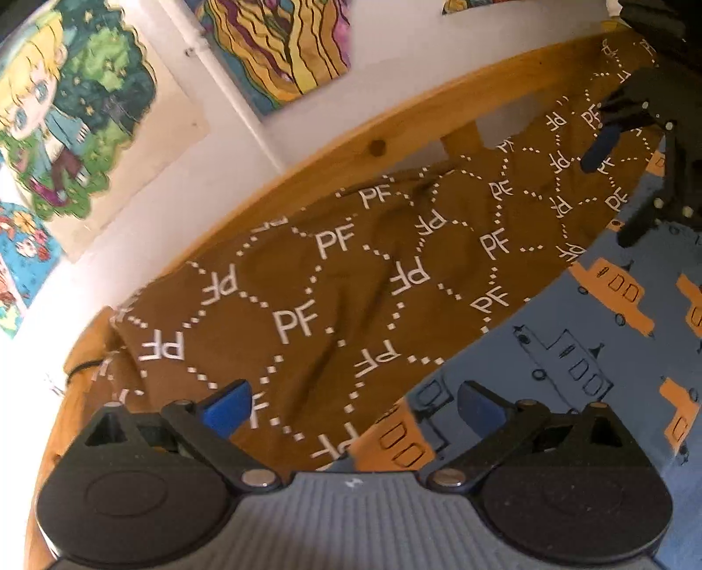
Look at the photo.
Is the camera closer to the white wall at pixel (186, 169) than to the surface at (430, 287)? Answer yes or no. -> No.
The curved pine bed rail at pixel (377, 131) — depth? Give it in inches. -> 13.0 inches.
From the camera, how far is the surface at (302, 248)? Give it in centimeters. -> 25.1 centimeters.
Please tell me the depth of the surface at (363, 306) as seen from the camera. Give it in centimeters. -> 22.5 centimeters.
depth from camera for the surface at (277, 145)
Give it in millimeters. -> 367 millimeters.
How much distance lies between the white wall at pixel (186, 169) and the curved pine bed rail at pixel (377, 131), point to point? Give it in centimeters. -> 23.8 centimeters.
